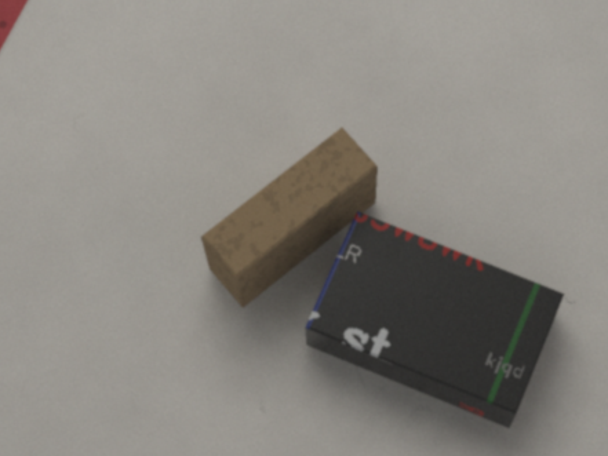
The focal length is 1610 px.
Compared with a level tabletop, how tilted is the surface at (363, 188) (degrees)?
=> 90
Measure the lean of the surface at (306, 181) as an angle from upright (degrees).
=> 90
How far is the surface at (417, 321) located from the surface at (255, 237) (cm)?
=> 6
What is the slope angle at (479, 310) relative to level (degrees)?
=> 0
